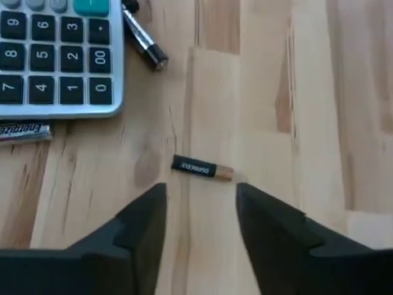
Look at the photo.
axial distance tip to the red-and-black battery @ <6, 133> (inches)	2
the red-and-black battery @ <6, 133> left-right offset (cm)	left by 12
